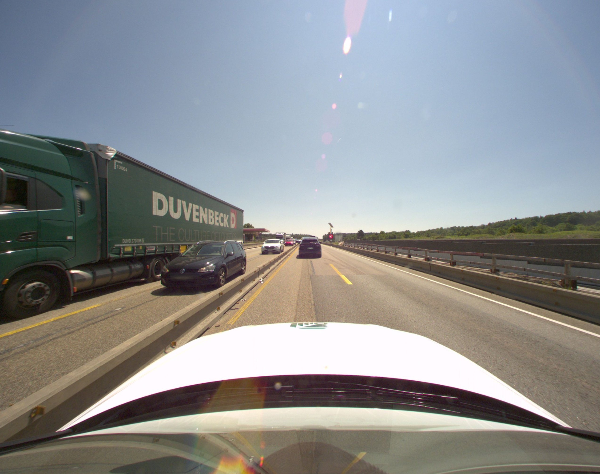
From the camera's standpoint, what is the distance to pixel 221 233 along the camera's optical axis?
15.0 m

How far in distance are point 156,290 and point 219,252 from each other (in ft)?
7.50

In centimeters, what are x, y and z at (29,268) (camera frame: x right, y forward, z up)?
(-530, 464, -62)

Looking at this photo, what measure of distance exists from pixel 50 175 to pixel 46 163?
0.81ft

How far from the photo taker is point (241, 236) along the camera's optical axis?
19155mm

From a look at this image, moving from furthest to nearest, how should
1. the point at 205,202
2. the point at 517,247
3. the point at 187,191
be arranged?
the point at 517,247 > the point at 205,202 > the point at 187,191

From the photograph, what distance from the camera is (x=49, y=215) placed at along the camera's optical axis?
4999mm

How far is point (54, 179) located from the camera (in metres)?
5.09

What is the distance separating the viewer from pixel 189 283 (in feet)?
24.1

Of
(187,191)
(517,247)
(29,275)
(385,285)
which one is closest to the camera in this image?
(29,275)

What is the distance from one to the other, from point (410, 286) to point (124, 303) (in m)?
7.78

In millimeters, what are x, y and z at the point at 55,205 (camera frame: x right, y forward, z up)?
(-5381, 5191, 683)

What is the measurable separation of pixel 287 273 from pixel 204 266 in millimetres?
3707

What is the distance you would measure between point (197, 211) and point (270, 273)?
500cm

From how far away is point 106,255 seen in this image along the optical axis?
21.0 feet

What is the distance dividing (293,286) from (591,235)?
327ft

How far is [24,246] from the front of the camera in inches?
179

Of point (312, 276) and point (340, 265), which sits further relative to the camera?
point (340, 265)

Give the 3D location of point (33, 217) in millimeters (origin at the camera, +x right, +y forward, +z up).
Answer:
(-5262, 4664, 387)

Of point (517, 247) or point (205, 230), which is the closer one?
point (205, 230)

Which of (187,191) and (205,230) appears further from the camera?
(205,230)

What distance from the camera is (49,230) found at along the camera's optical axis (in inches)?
196

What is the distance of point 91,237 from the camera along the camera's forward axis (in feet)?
19.5
